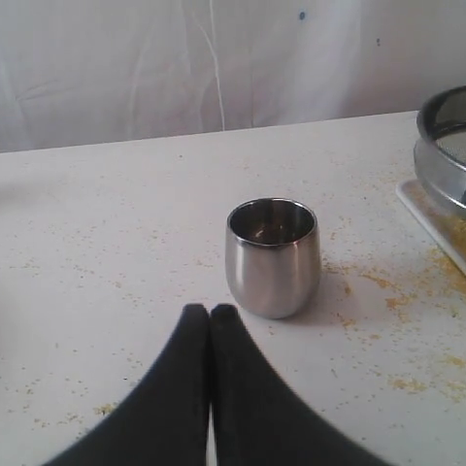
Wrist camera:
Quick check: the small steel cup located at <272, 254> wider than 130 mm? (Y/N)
N

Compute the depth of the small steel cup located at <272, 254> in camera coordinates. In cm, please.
roughly 33.3 cm

